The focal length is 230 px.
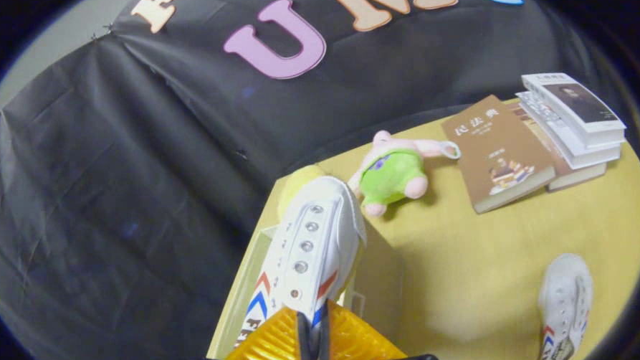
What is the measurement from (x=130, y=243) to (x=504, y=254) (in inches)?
37.53

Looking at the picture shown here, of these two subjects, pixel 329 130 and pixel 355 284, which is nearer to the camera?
pixel 355 284

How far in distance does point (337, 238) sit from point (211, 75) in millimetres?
918

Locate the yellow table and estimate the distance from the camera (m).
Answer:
(482, 266), 0.267 m

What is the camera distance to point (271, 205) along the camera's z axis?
785 mm

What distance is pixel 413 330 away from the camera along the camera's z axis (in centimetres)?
25.7

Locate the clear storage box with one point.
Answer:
(378, 280)

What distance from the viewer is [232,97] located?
2.715 feet

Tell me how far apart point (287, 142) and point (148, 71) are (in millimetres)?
776

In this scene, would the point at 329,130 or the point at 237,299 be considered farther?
the point at 329,130

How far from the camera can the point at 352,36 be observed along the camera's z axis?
22.56 inches

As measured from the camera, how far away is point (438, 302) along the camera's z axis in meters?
0.27

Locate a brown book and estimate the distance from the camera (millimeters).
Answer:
[500,155], 320 millimeters

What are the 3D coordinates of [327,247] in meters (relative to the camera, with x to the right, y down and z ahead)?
(0.004, 0.046, 0.137)

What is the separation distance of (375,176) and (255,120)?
0.64 m

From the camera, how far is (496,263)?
0.837 ft

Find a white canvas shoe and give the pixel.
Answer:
(310,244)

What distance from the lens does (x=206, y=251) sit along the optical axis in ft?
2.51

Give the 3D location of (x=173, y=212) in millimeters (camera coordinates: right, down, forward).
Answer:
(-525, 117, 721)

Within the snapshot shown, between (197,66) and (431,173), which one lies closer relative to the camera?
(431,173)

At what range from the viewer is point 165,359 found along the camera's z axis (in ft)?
1.36
